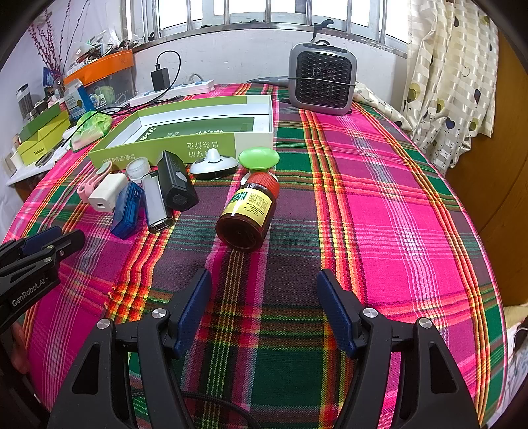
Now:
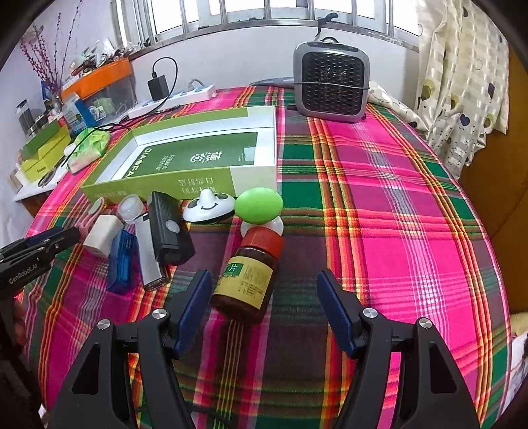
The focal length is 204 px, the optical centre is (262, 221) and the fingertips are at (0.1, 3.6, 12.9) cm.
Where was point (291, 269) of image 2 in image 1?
[285, 212]
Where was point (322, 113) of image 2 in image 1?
[313, 105]
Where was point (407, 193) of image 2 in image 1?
[386, 168]
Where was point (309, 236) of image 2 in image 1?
[300, 190]
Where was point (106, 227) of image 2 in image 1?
[114, 182]
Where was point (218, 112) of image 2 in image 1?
[219, 98]
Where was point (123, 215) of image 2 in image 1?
[131, 174]
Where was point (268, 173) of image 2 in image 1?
[266, 139]
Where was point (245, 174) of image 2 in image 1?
[246, 141]
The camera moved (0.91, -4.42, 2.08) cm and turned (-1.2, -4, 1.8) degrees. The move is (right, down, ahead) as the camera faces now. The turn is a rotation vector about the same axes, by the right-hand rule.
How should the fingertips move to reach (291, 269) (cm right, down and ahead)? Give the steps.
Match in image 1: (285, 212)
Lens distortion: small
Corrected for the turn = (285, 212) rotated by (1.2, 4, -1.8) degrees = (299, 207)
Shift in y = 207 - 269 = -62 px
Pixels from centre = 207 - 221 = -14 px
Depth = (focal length × move down - pixels from centre × move ahead) / shift = (204 × (-4.42) - (-14) × 2.08) / (-62) = (-901.68 - (-29.12)) / (-62) = -872.56 / (-62) = 14.1 cm
Right of the camera = (x - centre x) × depth / focal length = (291 - 262) × 14.1 / 204 = 2.0 cm
Down from the camera = (y - centre y) × depth / focal length = (269 - 221) × 14.1 / 204 = 3.3 cm
From the fingertips = (right, down, depth) - fingertips = (2.0, 3.3, 14.1) - (0.1, 3.6, 12.9) = (1.9, -0.3, 1.2) cm
Between the fingers? maybe
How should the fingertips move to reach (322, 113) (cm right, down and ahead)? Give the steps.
Match in image 1: (313, 105)
Lens distortion: too large to triangulate
Depth by eye ≈ 27.3 cm
Right of the camera ≈ 9.3 cm
Down from the camera ≈ -16.8 cm
From the fingertips = (right, down, depth) - fingertips = (9.3, -16.8, 27.3) - (0.1, 3.6, 12.9) = (9.2, -20.4, 14.4) cm
Between the fingers? no
